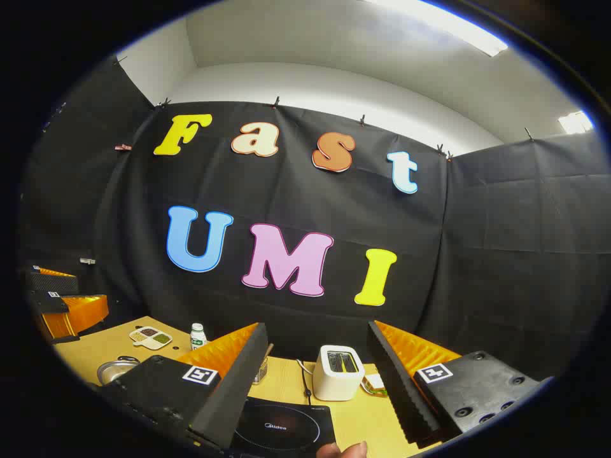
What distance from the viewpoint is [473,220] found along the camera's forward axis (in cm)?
81.6

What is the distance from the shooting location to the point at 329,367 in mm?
459

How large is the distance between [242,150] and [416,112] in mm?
1758

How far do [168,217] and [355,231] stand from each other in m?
0.909

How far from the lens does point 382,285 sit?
899 millimetres

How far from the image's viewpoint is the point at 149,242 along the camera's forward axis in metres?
0.790

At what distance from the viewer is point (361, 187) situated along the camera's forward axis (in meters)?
0.988

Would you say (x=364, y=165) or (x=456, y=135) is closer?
(x=364, y=165)

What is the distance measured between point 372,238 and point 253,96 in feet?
4.248

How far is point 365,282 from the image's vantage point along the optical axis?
2.944ft

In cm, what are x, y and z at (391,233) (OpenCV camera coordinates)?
(42.3, 2.5, 95.1)

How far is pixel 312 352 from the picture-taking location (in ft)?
2.673

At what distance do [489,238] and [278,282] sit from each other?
1.051 m

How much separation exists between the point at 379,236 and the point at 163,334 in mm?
1135

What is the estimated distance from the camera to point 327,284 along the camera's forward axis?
2.909 ft

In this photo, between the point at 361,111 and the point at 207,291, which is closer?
the point at 207,291

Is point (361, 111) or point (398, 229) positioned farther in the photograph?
point (361, 111)

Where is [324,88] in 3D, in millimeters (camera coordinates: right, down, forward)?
(135, -1296, 1282)

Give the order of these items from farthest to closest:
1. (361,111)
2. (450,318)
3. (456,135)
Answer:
1. (456,135)
2. (361,111)
3. (450,318)

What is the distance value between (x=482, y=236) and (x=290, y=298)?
1003mm

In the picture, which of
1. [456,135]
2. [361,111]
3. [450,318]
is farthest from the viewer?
[456,135]

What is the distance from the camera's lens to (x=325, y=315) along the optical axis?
85.8cm

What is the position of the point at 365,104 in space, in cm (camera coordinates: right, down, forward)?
(48.6, -119.7, 137.5)
